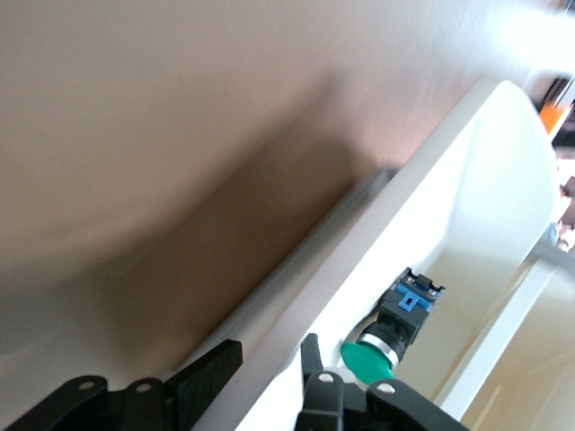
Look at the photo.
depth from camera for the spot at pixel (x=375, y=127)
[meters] 0.275 meters.
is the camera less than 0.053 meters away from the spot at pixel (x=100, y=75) No.
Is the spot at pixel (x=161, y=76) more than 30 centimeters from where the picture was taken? No.
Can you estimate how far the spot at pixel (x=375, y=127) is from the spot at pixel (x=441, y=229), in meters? 0.106 meters.
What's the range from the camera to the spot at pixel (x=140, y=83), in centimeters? 13.0 centimeters.
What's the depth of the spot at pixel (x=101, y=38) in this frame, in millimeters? 114 millimeters.
